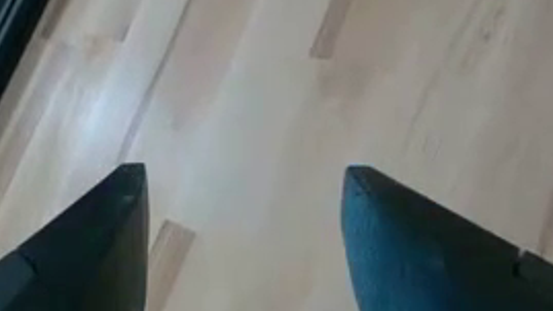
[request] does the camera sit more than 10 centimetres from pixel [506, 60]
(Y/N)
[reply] Y
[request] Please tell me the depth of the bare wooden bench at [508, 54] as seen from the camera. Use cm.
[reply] The depth is 26.8 centimetres.
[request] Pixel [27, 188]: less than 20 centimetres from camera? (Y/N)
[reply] N
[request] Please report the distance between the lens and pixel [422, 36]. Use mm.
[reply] Close to 290 millimetres.
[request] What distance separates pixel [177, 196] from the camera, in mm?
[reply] Around 330 millimetres.
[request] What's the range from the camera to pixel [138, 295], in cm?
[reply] Looks like 9.4 centimetres.
